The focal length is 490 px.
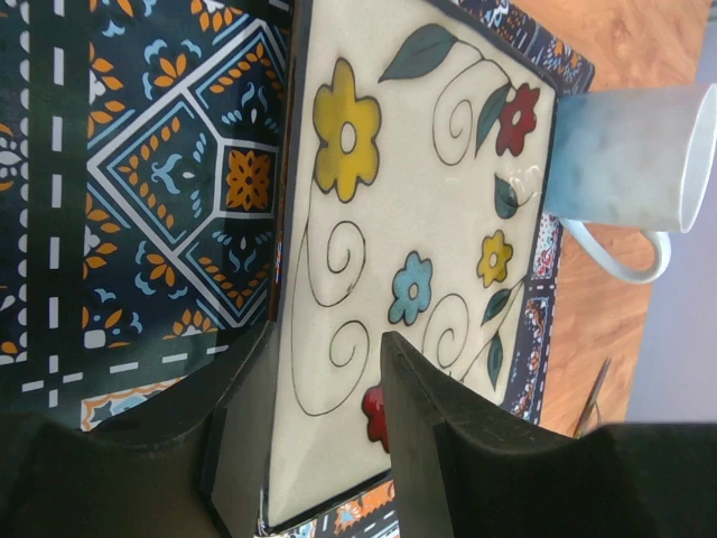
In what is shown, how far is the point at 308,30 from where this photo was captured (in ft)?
0.500

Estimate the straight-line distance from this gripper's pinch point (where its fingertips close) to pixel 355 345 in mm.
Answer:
61

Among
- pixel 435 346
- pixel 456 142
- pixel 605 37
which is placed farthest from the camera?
pixel 605 37

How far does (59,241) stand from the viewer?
0.121 metres

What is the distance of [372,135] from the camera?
0.631 feet

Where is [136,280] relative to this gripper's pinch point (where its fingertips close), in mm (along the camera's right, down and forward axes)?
(-56, -17, -10)

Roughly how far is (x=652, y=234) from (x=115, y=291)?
0.322m

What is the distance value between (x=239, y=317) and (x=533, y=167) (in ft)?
0.696

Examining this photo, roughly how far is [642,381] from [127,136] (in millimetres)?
873

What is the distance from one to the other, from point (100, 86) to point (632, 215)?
29.4cm

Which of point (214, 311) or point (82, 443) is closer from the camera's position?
point (82, 443)

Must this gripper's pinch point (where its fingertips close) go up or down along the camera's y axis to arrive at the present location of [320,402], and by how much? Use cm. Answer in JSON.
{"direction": "down", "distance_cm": 3.5}

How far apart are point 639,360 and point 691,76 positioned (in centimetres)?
42.3

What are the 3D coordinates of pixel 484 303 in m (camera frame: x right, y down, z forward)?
(0.075, 0.021, 0.294)

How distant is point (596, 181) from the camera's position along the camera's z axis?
0.302 meters

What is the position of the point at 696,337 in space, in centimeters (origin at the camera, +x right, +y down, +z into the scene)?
(50.4, 10.3, 74.9)

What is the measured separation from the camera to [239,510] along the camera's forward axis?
89mm

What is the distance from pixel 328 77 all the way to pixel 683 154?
21.2 cm

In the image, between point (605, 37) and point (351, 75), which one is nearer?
point (351, 75)

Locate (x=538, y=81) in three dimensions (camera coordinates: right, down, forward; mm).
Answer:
(100, -105, 278)

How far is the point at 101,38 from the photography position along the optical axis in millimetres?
120

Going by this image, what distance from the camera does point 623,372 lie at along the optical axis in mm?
687

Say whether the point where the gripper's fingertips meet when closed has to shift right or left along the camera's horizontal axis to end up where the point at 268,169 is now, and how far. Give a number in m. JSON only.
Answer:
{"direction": "left", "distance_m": 0.021}

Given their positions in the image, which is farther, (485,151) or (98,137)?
(485,151)

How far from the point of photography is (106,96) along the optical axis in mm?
124

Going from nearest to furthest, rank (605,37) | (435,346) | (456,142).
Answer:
(456,142)
(435,346)
(605,37)

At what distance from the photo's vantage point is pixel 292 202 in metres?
0.160
